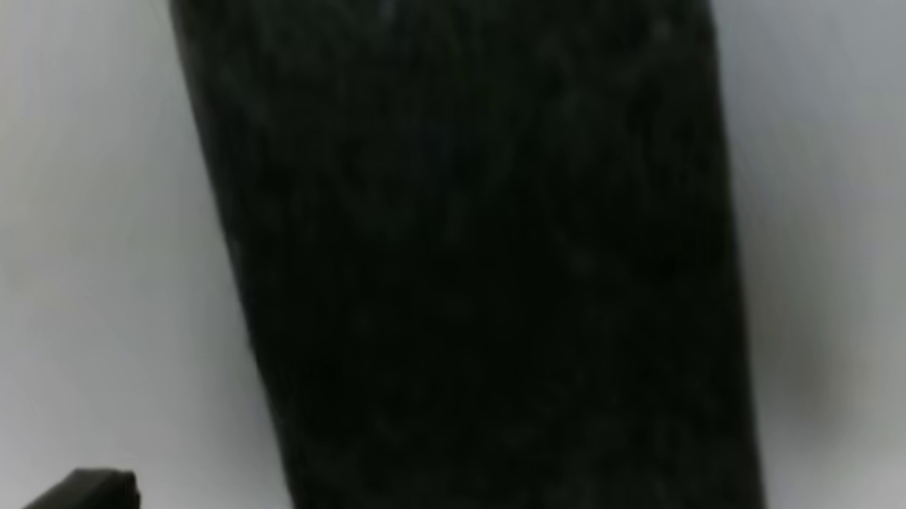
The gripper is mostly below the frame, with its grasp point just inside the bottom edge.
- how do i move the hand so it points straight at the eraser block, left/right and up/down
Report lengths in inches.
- 0.2 inches left / 1.0 inches up
